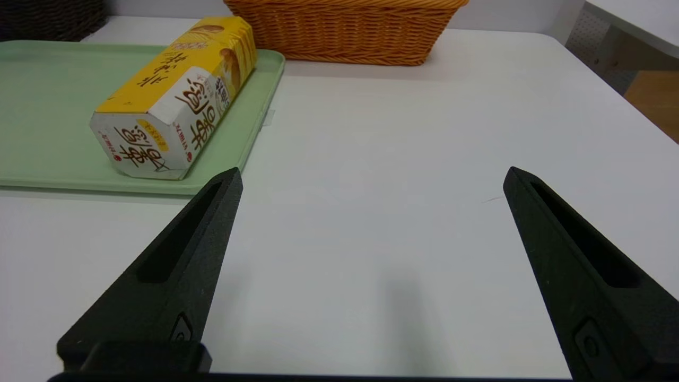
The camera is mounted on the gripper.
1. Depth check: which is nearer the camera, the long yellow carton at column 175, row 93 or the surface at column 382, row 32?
The long yellow carton at column 175, row 93.
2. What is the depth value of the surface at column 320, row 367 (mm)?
About 175 mm.
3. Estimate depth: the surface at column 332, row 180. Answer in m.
About 0.281 m.
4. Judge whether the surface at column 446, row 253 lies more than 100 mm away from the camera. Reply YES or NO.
YES.
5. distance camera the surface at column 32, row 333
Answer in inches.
About 7.2 in.
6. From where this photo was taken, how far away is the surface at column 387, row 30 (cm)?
About 40.6 cm.
